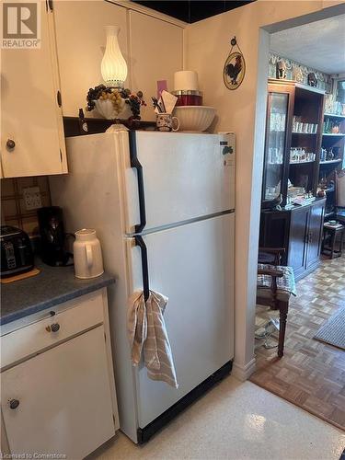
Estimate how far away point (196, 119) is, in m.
1.771
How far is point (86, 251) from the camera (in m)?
1.464
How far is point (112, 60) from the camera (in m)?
1.528
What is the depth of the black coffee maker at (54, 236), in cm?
164.5
